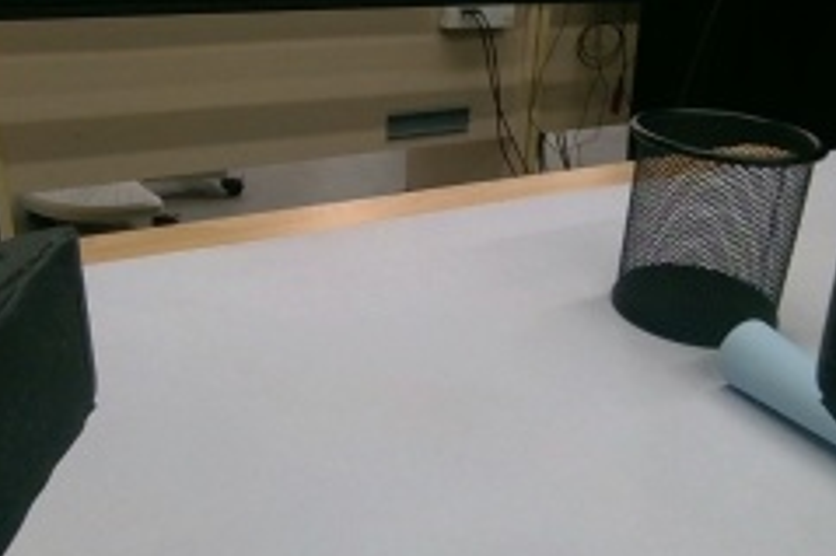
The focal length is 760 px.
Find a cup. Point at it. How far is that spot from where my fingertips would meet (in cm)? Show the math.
Where the fingertips would meet: at (440, 256), depth: about 11.4 cm
Cup: at (722, 180), depth: about 33.7 cm
Ahead = object depth - fingertip depth = 33.7 - 11.4 = 22.3 cm
Right of the fingertips: about 14.4 cm
Down from the fingertips: about -1.9 cm
Distance = sqrt(ahead^2 + right^2 + down^2) = sqrt(22.3^2 + 14.4^2 + (-1.9)^2) = 26.6 cm
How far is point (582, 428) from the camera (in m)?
0.306
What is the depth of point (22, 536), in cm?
24.4
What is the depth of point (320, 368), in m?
0.344
